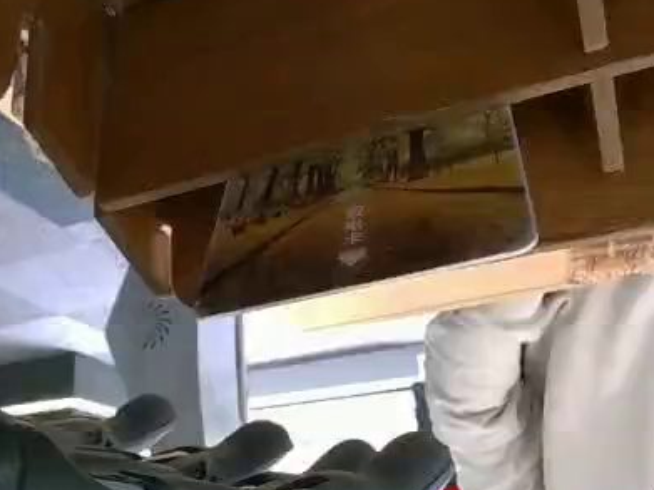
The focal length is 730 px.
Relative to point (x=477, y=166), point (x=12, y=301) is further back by 97.6 in.
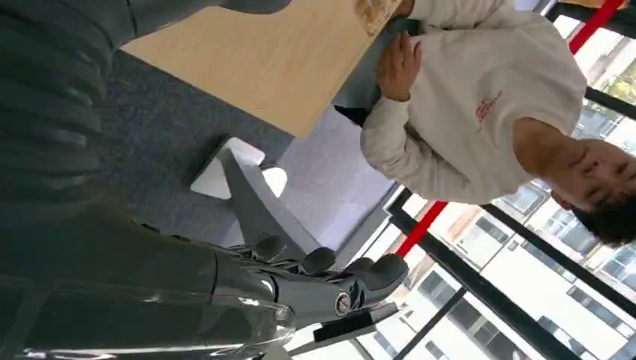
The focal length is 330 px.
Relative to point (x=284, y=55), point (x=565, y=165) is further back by 11.3 in.
